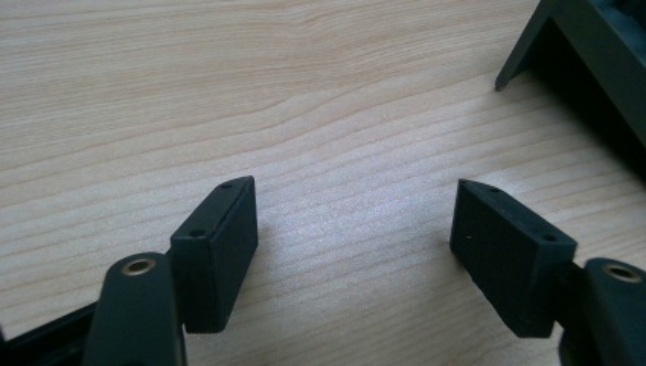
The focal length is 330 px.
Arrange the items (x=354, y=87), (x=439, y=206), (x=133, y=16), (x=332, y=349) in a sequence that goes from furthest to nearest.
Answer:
1. (x=133, y=16)
2. (x=354, y=87)
3. (x=439, y=206)
4. (x=332, y=349)

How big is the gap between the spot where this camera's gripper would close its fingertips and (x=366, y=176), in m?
0.015

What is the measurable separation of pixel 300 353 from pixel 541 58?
6.29 inches

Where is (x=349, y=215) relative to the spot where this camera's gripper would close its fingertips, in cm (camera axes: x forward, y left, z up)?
(0.2, 0.0, -0.4)

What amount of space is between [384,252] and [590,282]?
59mm

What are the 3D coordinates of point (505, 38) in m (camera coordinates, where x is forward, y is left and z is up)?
(0.159, -0.088, 0.070)

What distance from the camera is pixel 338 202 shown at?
0.387 ft

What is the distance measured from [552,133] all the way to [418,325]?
0.096m

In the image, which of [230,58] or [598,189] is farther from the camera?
[230,58]

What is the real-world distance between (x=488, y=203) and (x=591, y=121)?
9.8cm

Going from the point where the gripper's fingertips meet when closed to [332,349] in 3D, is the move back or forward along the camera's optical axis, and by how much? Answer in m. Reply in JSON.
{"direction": "back", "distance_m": 0.018}

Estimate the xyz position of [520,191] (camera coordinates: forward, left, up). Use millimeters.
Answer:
(120, -72, -3)

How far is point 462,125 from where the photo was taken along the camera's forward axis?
0.134 meters

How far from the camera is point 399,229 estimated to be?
0.113 m

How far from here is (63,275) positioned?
0.344 ft

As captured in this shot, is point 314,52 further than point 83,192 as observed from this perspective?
Yes

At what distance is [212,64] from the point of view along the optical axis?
0.492 feet

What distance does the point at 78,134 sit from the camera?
131 mm

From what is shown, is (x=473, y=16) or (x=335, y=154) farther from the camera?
(x=473, y=16)

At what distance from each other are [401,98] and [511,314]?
0.096 metres

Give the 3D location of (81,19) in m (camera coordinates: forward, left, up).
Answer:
(0.164, 0.121, 0.082)

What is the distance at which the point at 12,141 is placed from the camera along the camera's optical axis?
129 mm

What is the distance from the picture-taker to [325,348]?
9.6cm

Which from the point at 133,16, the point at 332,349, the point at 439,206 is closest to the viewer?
the point at 332,349

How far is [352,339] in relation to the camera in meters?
0.097

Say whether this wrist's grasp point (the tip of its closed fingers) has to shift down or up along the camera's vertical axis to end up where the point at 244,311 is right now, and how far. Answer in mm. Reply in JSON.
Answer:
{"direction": "down", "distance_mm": 32}
